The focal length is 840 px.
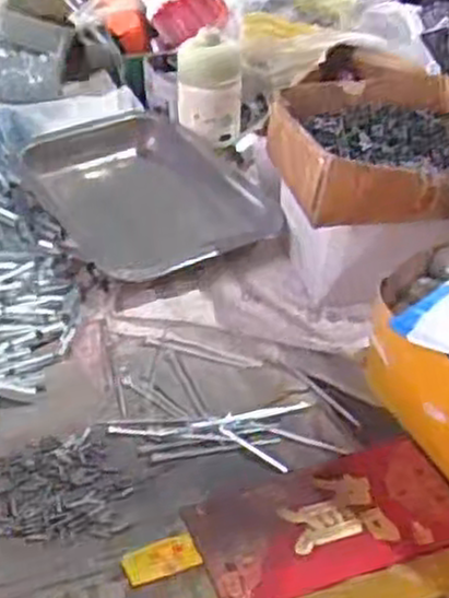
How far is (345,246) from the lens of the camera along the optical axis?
69.8 centimetres

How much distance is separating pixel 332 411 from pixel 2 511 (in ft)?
0.788

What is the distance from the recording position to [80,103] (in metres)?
0.987

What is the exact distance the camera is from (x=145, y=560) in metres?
0.503

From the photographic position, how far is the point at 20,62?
113.3 cm

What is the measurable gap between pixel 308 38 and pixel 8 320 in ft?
1.513

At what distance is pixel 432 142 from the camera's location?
71.0 centimetres

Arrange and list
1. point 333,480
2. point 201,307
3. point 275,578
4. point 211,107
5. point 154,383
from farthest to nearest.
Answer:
point 211,107, point 201,307, point 154,383, point 333,480, point 275,578

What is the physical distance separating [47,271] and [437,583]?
41.5 cm

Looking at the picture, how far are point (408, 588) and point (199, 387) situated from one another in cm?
21.8

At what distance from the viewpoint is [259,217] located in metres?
0.803

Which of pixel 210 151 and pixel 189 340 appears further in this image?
pixel 210 151

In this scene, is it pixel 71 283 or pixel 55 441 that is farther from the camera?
pixel 71 283

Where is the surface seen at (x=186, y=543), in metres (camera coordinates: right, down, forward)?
(-0.023, 0.147, 0.513)

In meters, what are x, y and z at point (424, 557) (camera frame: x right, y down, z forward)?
(0.116, 0.149, 0.501)

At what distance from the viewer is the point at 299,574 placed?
0.494m

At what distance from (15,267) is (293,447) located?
0.305 m

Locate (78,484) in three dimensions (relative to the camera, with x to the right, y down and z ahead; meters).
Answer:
(-0.096, 0.121, 0.551)

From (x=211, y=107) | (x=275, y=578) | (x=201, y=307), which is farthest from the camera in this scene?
(x=211, y=107)

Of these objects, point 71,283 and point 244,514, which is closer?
point 244,514

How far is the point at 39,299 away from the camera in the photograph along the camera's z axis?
2.308 ft

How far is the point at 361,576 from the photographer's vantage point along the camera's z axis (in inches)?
19.38

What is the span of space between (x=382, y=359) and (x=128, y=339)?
20.7 cm
